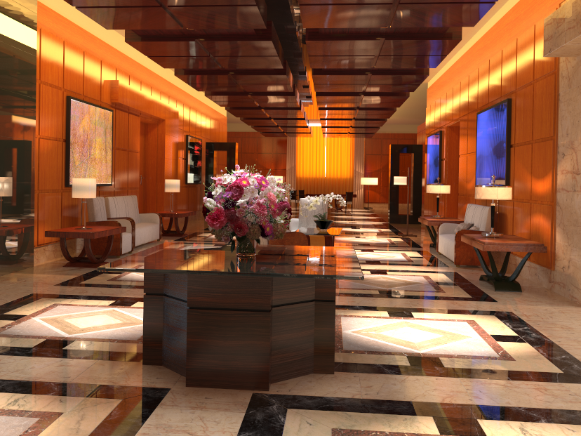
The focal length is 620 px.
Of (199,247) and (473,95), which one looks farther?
(473,95)

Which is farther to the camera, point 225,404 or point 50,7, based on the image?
point 50,7

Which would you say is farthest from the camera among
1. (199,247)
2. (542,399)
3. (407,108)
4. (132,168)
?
(407,108)

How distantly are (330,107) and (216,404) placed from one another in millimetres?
14432

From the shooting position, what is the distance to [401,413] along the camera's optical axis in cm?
355

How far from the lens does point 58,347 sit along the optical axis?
4.69 meters

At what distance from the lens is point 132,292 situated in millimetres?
6991

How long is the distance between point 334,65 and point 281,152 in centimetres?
2082

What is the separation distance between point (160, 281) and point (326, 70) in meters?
8.15

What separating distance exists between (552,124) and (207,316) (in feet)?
18.3

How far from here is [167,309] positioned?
167 inches

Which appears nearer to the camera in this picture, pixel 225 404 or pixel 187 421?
pixel 187 421

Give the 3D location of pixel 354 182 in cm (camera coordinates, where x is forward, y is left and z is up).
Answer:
(3107, -315, 179)

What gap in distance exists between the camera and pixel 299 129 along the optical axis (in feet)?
78.6

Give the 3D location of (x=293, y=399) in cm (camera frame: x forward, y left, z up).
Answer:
(373, -2, -107)

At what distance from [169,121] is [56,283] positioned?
8.66 metres

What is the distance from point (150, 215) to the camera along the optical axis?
1259 cm

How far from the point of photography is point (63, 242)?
339 inches

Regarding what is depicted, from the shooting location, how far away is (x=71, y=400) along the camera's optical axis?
3.59m

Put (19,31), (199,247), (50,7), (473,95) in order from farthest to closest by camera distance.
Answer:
(473,95)
(50,7)
(19,31)
(199,247)

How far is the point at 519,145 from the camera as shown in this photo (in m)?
9.06

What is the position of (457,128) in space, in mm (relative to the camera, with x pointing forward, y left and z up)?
(14694, -3912, 2117)

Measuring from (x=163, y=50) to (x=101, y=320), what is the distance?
17.2 feet
